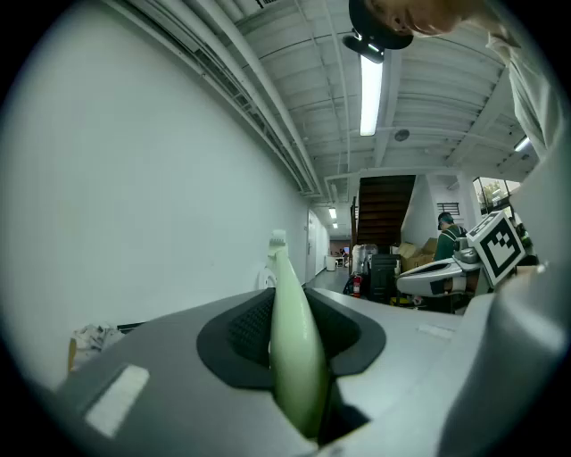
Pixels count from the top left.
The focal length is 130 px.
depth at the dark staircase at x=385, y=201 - 2.64 m
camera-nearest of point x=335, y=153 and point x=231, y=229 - Point x=231, y=229
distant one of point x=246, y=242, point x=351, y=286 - Point x=351, y=286
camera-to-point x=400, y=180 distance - 2.19 m
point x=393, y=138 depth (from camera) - 1.50 m
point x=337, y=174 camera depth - 2.30 m
